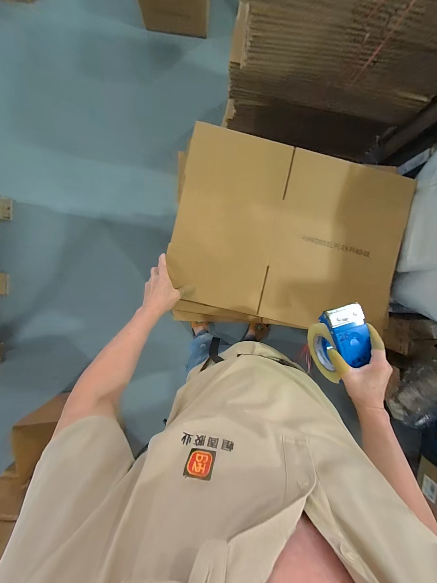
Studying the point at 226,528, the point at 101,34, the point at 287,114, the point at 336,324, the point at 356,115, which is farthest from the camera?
the point at 101,34

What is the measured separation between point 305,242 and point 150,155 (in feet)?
4.97

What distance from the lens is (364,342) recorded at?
0.43 meters

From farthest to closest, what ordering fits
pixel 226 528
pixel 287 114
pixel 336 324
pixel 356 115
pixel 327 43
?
pixel 287 114
pixel 356 115
pixel 327 43
pixel 336 324
pixel 226 528

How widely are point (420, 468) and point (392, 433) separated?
132.6 centimetres

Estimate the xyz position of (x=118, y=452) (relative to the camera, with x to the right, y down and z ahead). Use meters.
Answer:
(-0.118, 0.191, 0.274)

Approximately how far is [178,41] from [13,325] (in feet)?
6.11

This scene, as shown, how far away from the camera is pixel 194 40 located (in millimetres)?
1318

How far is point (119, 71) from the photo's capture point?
1398 mm

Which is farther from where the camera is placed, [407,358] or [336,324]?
[407,358]

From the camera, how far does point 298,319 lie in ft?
2.07

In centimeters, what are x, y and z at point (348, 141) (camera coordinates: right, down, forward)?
(50.7, -58.2, 90.2)

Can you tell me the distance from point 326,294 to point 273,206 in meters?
0.28

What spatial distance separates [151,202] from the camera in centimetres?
180.2

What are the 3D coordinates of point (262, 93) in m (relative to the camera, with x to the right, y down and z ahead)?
(0.147, -0.664, 0.778)

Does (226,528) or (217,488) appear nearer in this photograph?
(226,528)

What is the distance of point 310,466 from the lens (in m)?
0.22

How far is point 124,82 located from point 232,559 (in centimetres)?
203.2

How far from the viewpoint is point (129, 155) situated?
1627 mm

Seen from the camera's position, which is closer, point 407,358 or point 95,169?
point 407,358

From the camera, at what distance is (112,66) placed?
1.38 metres

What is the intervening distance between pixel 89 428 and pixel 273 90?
3.326 feet

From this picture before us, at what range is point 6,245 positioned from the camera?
1.27 m
